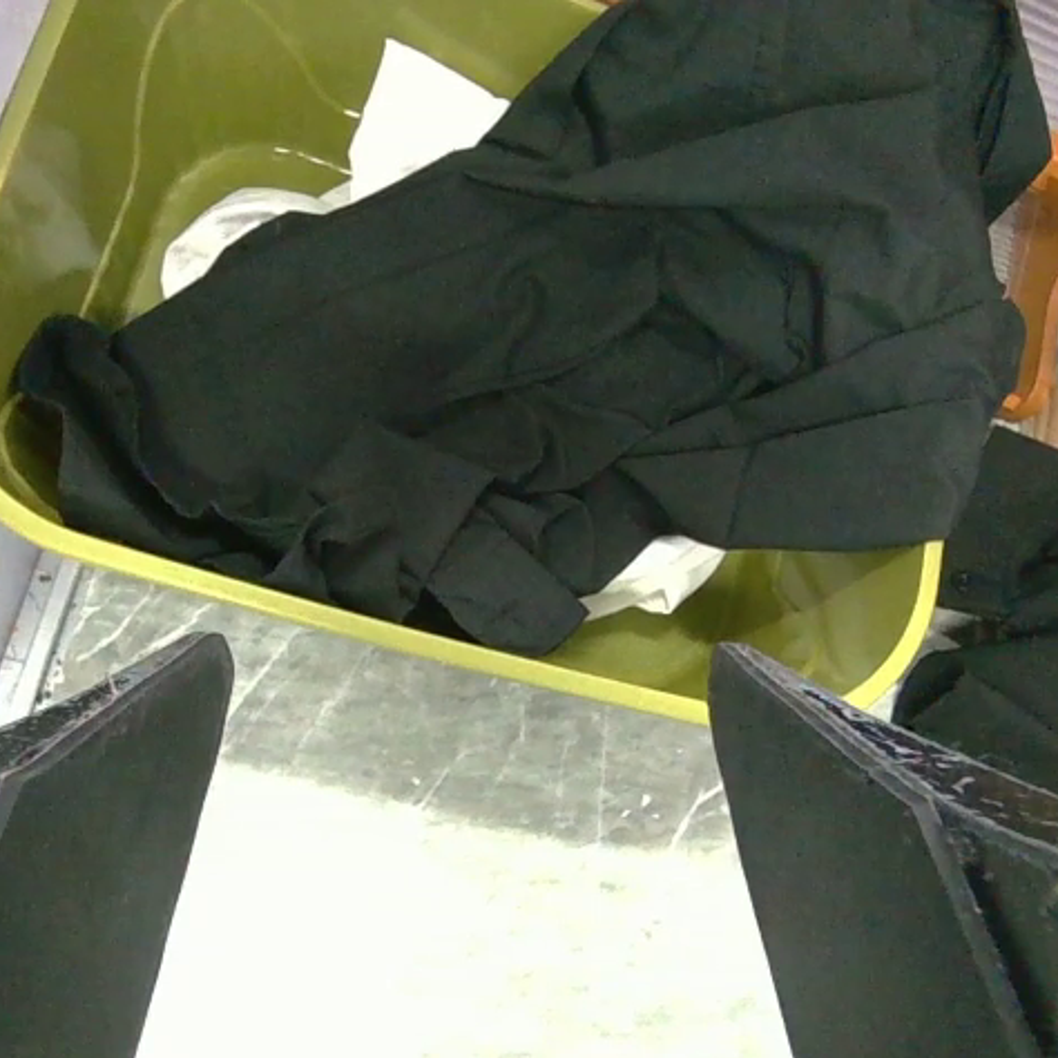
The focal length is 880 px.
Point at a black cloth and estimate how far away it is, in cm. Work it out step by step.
Pixel: (695, 302)
Opposite edges: (58, 481), (1007, 204)
Apparent size = √((1007 - 58)² + (481 - 204)²) = 989 px
Actual size ≈ 43.5 cm
Distance from the camera = focal length × actual size / apparent size = 880 × 43.5 / 989 = 38.7 cm
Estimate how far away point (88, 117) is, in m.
0.349
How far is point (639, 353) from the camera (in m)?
0.411
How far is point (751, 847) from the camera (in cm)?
12.6
